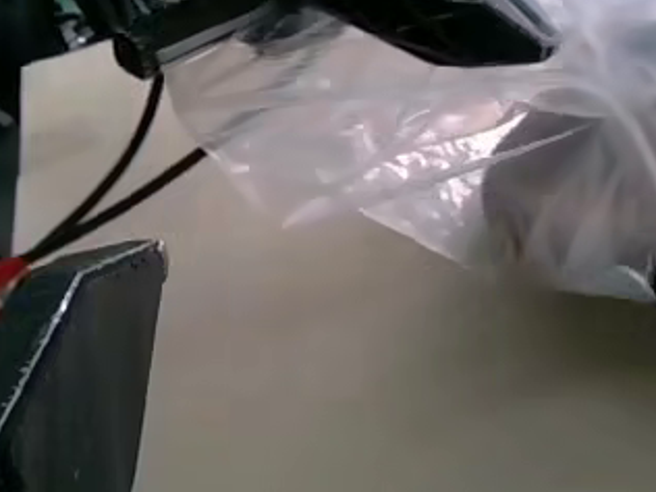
Which one's nearer, the spot at pixel (42, 482) or the spot at pixel (289, 488)? Answer in a sentence. Of the spot at pixel (42, 482) and the spot at pixel (289, 488), the shallower in depth is the spot at pixel (42, 482).
From this vantage point, how far off is the spot at pixel (243, 480)? Answer in a sentence. Measured from the camera, the spot at pixel (243, 480) is 9.8 inches away.
Given 40 inches, is the spot at pixel (36, 117) nearer the camera than that? Yes.
Of the spot at pixel (424, 233) and the spot at pixel (46, 302), is the latter farther from the camera? No.
